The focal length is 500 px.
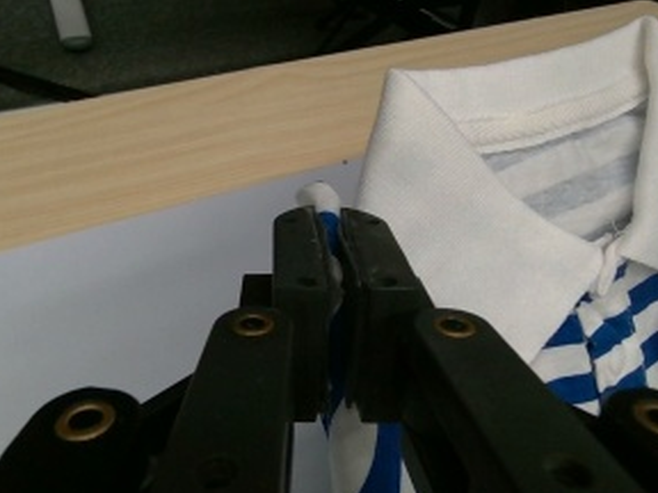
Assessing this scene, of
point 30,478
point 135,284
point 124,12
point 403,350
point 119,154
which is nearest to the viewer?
point 30,478

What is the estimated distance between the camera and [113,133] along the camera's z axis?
270mm

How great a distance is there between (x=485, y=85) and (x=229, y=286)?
0.438 ft

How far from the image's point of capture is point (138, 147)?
0.269m

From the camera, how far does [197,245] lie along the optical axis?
224 millimetres

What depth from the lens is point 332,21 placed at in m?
1.350

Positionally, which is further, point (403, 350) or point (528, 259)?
point (528, 259)

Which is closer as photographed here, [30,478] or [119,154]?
[30,478]

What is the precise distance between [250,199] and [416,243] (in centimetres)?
14.7

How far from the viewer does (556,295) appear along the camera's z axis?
13.1 cm

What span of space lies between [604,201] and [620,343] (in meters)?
0.044

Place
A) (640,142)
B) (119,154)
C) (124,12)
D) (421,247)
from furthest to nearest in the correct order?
1. (124,12)
2. (119,154)
3. (640,142)
4. (421,247)

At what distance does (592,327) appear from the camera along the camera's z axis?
0.151 meters

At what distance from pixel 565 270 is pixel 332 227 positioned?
0.067 m

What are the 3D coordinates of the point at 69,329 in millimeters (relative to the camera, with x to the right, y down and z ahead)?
(-105, 34, 192)

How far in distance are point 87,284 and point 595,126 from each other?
196 mm

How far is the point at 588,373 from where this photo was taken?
14.9cm

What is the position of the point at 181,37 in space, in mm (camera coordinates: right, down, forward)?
(-362, -513, 1194)

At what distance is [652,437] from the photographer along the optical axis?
0.059 meters

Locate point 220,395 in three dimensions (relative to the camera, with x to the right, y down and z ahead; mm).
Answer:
(-13, 18, 59)

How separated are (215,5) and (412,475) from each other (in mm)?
1409

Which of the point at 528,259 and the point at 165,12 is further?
the point at 165,12

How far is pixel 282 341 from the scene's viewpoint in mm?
70
